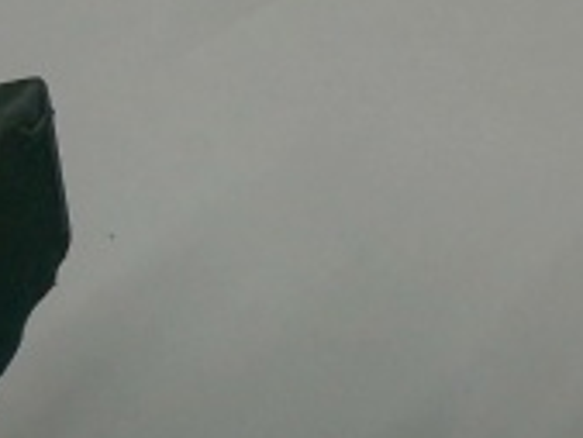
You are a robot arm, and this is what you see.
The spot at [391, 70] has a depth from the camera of 22 cm.
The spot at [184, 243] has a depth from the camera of 18 cm.
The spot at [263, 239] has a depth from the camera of 18 cm.
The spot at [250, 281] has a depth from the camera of 17 cm.
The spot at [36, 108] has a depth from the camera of 9 cm.
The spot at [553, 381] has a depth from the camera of 15 cm.
